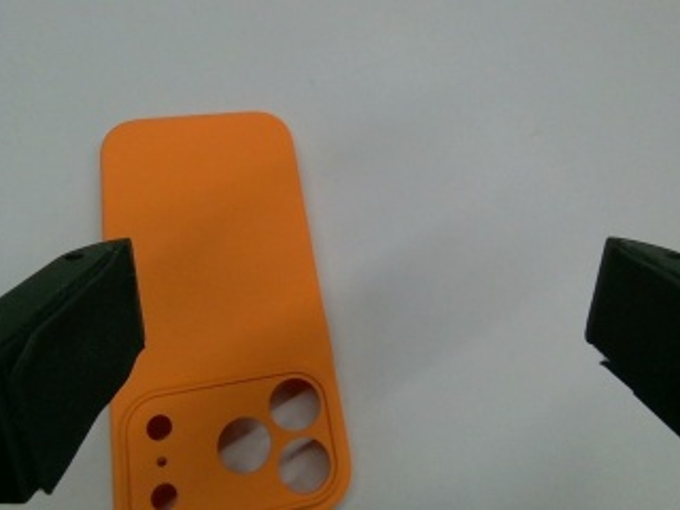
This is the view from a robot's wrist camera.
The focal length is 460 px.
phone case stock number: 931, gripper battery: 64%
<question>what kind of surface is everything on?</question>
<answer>it's a plain, smooth, whitish-grey surface.</answer>
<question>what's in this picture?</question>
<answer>an orange phone case with camera cutouts lies on a plain pale surface, with two dark gripper fingers at the left and right edges.</answer>
<question>Which is nearer to us in this shot, the surface at column 66, row 69 or the orange phone case @ column 215, row 309?</question>
<answer>orange phone case @ column 215, row 309</answer>
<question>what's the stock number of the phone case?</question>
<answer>the phone case's stock number is 931.</answer>
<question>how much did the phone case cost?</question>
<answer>can't tell from a photo</answer>
